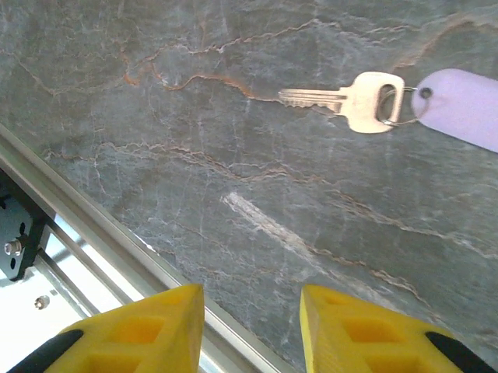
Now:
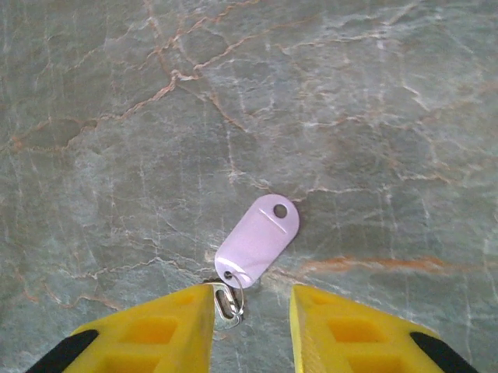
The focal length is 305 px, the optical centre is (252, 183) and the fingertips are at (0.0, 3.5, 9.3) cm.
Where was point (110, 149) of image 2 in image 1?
out of view
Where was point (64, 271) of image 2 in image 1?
[183, 46]
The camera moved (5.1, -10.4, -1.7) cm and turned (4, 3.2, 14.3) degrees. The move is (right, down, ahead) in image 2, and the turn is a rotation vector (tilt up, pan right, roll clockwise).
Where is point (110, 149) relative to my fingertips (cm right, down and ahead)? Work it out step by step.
Match in image 1: out of view, so can't triangulate
Estimated depth ≈ 15.9 cm
Right of the camera = (x - centre x) × depth / focal length = (110 - 252) × 15.9 / 305 = -7.4 cm
Down from the camera = (y - centre y) × depth / focal length = (149 - 183) × 15.9 / 305 = -1.8 cm
From the fingertips = (right, down, depth) - fingertips = (-7.4, -1.8, 15.9) - (0.0, 3.5, 9.3) = (-7.4, -5.3, 6.6) cm
Between the fingers? no
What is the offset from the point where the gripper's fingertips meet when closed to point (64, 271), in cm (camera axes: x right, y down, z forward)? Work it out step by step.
Match in image 1: (183, 46)
Lens distortion: small
With the camera's turn undone = (183, 46) rotated by (-4, -3.2, -14.3) degrees = (138, 91)
Shift in y = 91 - 271 = -180 px
Pixels from centre = 91 - 183 = -92 px
Depth = (focal length × move down - pixels from centre × move ahead) / shift = (305 × (-10.4) - (-92) × (-1.7)) / (-180) = (-3172 - 156.4) / (-180) = -3328.4 / (-180) = 18.5 cm
Right of the camera = (x - centre x) × depth / focal length = (64 - 252) × 18.5 / 305 = -11.4 cm
Down from the camera = (y - centre y) × depth / focal length = (271 - 183) × 18.5 / 305 = 5.3 cm
From the fingertips = (right, down, depth) - fingertips = (-11.4, 5.3, 18.5) - (0.0, 3.5, 9.3) = (-11.4, 1.8, 9.2) cm
Between the fingers? no
